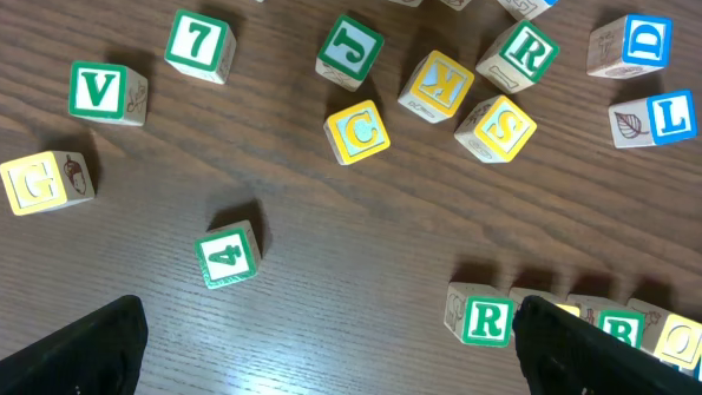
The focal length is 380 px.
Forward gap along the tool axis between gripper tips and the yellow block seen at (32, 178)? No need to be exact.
12 cm ahead.
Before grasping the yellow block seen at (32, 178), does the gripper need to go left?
Yes
